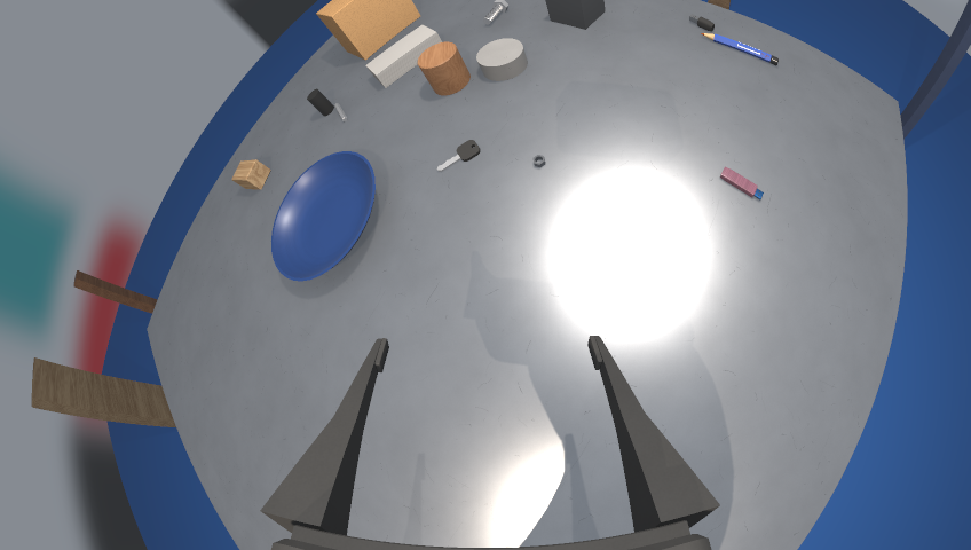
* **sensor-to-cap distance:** 12.4 inches.
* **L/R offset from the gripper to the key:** Left: 0.8 inches.
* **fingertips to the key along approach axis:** 8.6 inches.
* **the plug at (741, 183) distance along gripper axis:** 4.7 inches.
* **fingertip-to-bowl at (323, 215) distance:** 11.3 inches.
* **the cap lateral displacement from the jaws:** Right: 0.7 inches.
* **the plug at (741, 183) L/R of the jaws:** Right.
